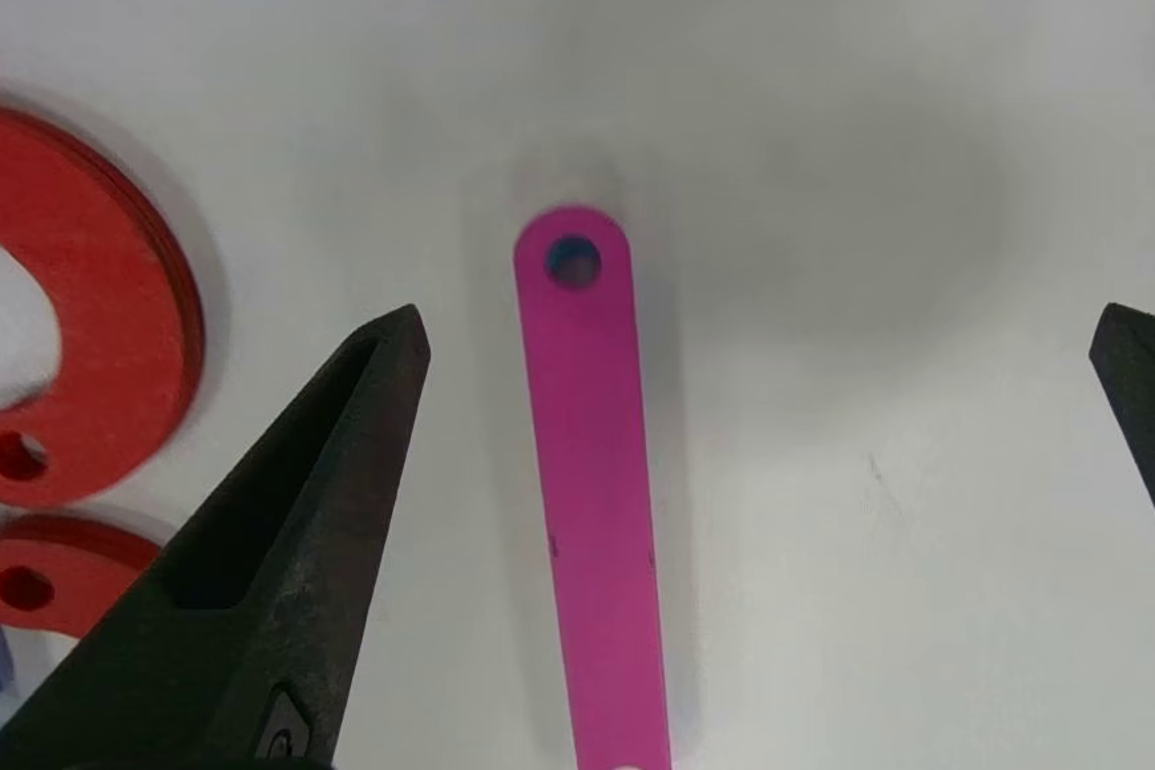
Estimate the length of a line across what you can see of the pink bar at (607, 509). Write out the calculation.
Actual size ≈ 1.9 cm
Edge pixels: (545, 517), (648, 505)
Size in pixels = √((648 − 545)² + (517 − 505)²) = 104 px
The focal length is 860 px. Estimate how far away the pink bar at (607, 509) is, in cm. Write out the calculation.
Depth = focal length × actual size / size in pixels = 860 × 1.9 / 104 = 15.7 cm
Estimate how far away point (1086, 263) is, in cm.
16.4
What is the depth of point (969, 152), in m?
0.155
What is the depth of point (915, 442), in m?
0.174
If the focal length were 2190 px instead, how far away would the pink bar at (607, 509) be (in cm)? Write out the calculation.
Depth = focal length × actual size / size in pixels = 2190 × 1.9 / 104 = 40.0 cm
